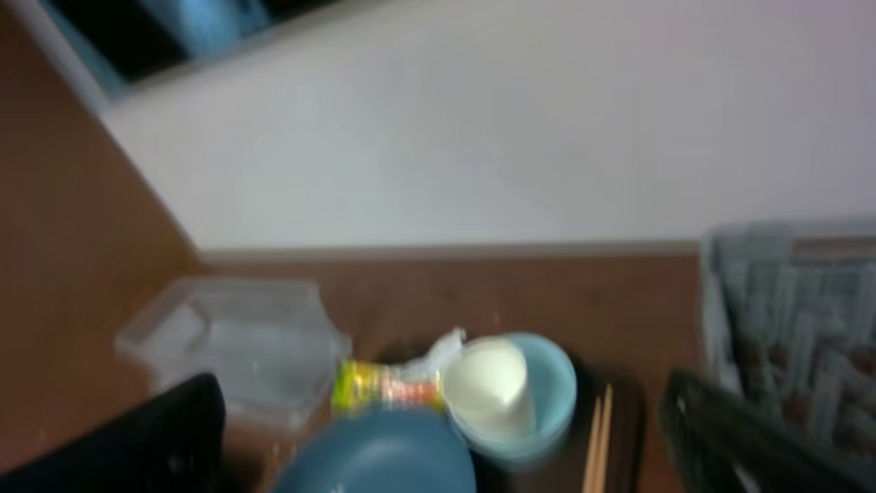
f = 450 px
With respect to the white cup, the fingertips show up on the left side of the frame.
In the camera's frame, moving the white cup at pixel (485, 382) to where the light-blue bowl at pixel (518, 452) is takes 0.028 m to the right, 0.060 m down and 0.006 m back.
